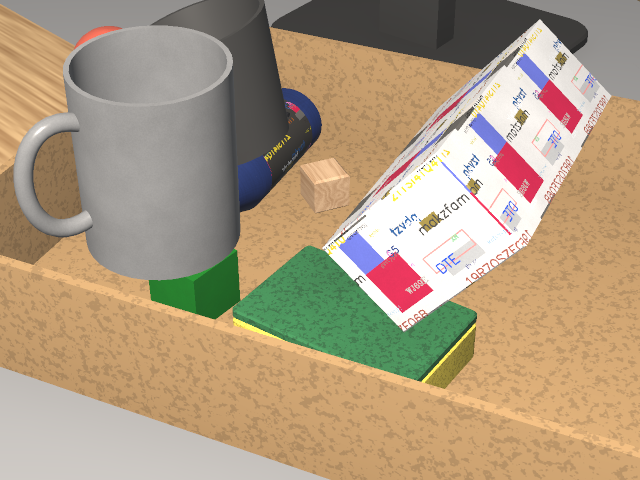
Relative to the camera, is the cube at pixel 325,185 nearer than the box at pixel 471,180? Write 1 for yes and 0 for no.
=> 0
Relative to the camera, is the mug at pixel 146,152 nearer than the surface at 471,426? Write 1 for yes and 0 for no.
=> 0
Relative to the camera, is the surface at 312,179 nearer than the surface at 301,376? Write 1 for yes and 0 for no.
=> 0
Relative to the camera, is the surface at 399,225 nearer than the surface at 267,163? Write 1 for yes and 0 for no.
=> 1
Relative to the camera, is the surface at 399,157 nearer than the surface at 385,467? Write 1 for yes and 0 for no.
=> 0
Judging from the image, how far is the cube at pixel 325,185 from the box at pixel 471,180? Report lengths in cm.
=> about 20.5 centimeters
